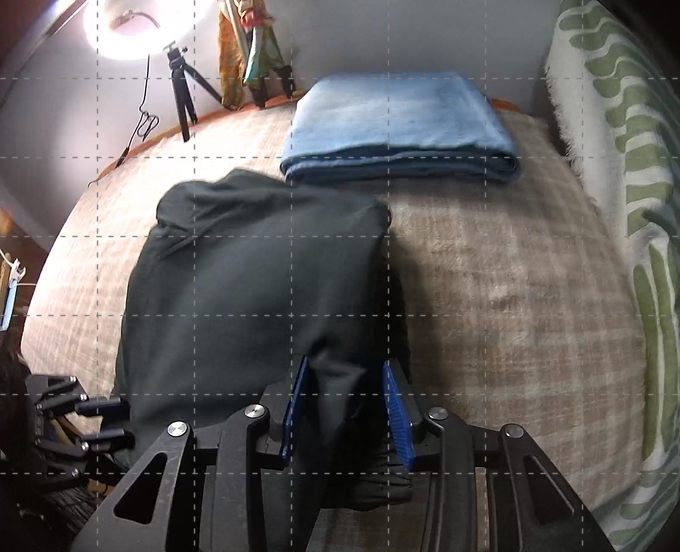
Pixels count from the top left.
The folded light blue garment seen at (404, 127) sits 22.2 cm from the camera.
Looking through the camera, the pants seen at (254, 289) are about 13.0 cm away.
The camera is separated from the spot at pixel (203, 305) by 13.2 cm.
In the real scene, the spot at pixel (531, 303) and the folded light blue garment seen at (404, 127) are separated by 20.2 cm, point to point.
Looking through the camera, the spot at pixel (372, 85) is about 28.1 cm away.
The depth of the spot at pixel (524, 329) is 15.8 cm.
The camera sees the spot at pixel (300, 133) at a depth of 24.2 cm.
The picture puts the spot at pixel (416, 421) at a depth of 7.0 cm.
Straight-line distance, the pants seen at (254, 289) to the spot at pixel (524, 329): 18.2 cm.
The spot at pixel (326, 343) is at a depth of 11.6 cm.
